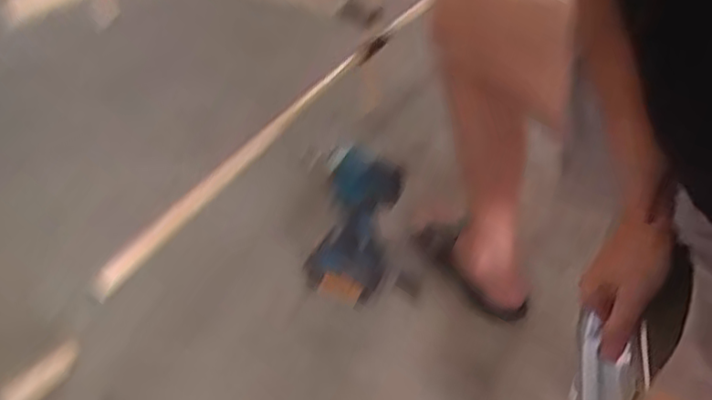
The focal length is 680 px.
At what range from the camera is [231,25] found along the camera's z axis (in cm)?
197.0

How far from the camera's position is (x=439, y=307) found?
1051mm

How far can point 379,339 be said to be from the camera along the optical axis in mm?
1004

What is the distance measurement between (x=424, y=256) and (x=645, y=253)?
0.568 meters

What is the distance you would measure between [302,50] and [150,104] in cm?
60.6

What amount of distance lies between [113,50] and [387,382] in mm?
1083

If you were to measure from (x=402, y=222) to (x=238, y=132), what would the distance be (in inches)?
35.15

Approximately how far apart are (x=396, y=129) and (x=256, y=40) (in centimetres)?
82.6

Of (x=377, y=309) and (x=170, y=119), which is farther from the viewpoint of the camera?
(x=170, y=119)

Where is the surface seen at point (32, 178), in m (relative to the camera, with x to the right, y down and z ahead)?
(-0.635, -0.042, 1.326)

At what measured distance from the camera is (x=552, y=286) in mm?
1126

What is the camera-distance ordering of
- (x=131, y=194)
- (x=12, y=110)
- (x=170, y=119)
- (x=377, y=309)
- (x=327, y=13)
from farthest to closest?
(x=327, y=13)
(x=170, y=119)
(x=131, y=194)
(x=12, y=110)
(x=377, y=309)

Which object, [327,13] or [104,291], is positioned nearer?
[104,291]

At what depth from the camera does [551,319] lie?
110.4 cm

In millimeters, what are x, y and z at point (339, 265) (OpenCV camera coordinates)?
(-25, 97, 1003)

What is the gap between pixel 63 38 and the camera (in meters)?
1.446

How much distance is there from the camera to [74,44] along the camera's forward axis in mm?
1487

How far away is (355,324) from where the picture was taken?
1.017m

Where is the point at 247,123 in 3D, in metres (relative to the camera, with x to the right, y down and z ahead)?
(-0.309, -0.217, 1.929)

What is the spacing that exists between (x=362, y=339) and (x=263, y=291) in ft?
0.550

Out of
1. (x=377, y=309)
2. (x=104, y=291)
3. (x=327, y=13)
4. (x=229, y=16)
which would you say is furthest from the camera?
(x=327, y=13)

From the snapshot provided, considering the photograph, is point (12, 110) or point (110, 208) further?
point (110, 208)

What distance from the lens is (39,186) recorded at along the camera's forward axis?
1338 mm
